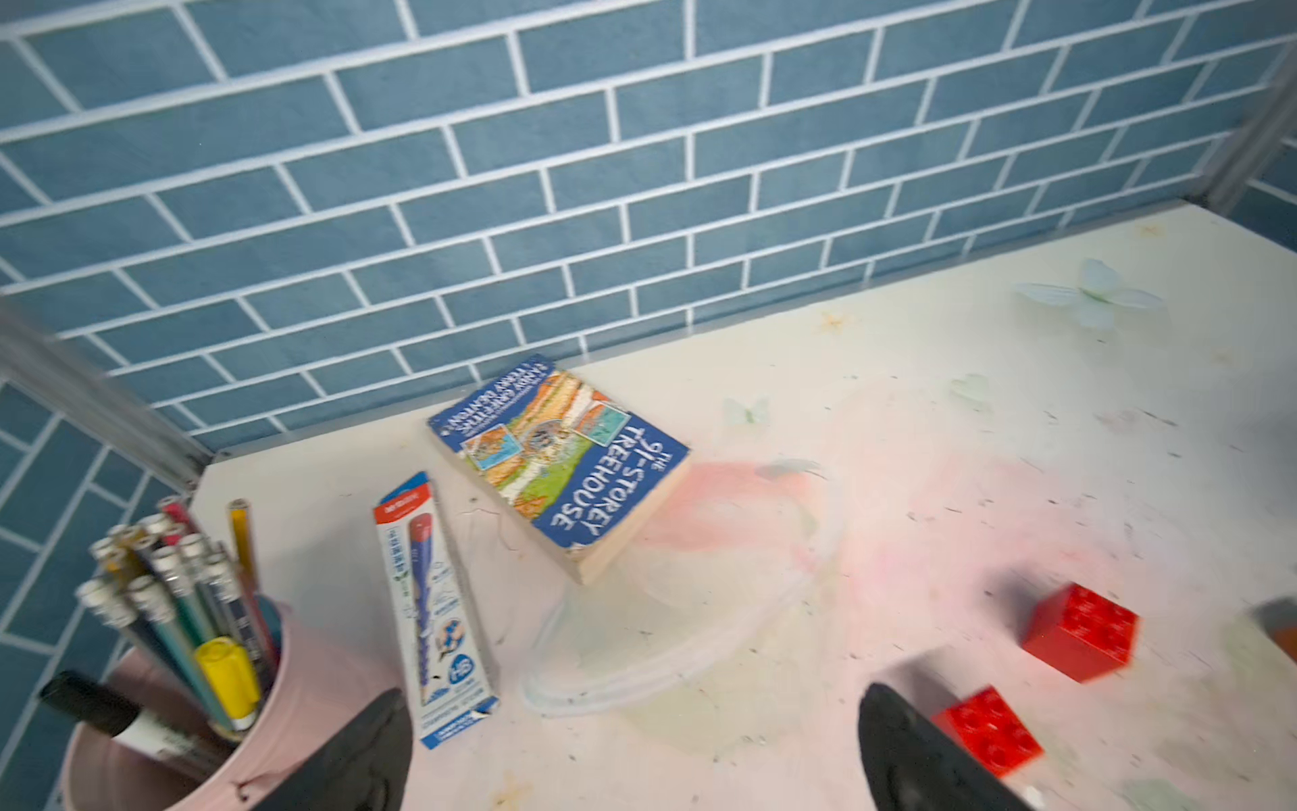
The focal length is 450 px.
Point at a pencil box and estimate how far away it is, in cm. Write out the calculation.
Position in the image: (436, 617)
Edges: (408, 479), (459, 733)
Size in the image = √((459 - 408)² + (733 - 479)²) = 259 px
Actual size ≈ 19.8 cm
Distance = focal length · actual size / size in the image = 450 · 19.8 / 259 = 34.4 cm
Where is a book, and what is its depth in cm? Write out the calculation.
Position in the image: (563, 456)
Edges: (507, 505), (605, 395)
Size in the image = √((605 - 507)² + (505 - 395)²) = 147 px
Actual size ≈ 12.4 cm
Distance = focal length · actual size / size in the image = 450 · 12.4 / 147 = 38.0 cm
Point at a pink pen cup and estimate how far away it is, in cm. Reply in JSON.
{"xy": [142, 764], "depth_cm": 22.0}
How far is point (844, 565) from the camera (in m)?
0.323
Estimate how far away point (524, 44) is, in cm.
31.4
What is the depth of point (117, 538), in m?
0.176
